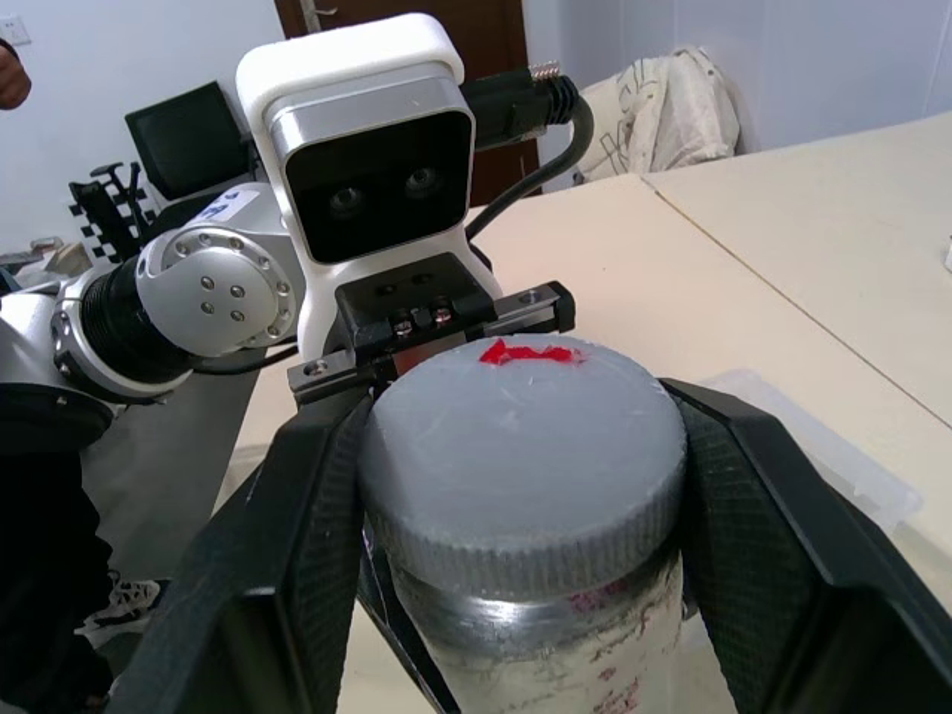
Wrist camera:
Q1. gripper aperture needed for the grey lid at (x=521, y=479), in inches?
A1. 1.7 inches.

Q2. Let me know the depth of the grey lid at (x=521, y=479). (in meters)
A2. 0.077 meters.

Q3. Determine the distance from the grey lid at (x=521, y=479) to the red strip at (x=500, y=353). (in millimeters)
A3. 26 millimeters.

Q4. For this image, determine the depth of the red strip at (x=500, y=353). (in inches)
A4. 3.8 inches.

